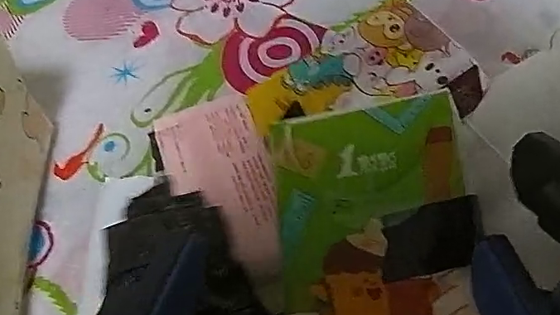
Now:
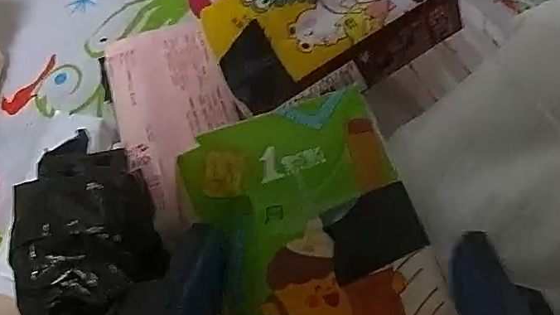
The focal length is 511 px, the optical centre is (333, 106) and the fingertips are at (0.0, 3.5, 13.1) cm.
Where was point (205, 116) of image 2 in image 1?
[248, 178]
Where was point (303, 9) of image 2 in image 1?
[339, 91]
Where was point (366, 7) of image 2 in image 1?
[396, 90]
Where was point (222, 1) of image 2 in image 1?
[264, 82]
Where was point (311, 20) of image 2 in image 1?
[347, 101]
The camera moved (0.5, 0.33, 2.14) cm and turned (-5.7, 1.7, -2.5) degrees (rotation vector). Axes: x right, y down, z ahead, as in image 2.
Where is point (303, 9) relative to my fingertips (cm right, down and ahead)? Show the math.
Same point in image 1: (339, 91)
Lens distortion: too large to triangulate
Depth by eye ≈ 15.4 cm
Right of the camera = (x − centre x) × depth / focal length = (303 − 333) × 15.4 / 511 = -0.9 cm
Down from the camera = (y − centre y) × depth / focal length = (9 − 106) × 15.4 / 511 = -2.9 cm
Offset = (right, down, depth) − fingertips = (-0.9, -2.9, 15.4) − (0.0, 3.5, 13.1) = (-0.9, -6.4, 2.3) cm
Would the fingertips close on that exact spot? no
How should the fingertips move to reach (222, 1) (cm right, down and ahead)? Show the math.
Same point in image 1: (264, 82)
Lens distortion: too large to triangulate
Depth by eye ≈ 16.2 cm
Right of the camera = (x − centre x) × depth / focal length = (222 − 333) × 16.2 / 511 = -3.5 cm
Down from the camera = (y − centre y) × depth / focal length = (1 − 106) × 16.2 / 511 = -3.3 cm
Offset = (right, down, depth) − fingertips = (-3.5, -3.3, 16.2) − (0.0, 3.5, 13.1) = (-3.5, -6.8, 3.1) cm
Would the fingertips close on that exact spot? no
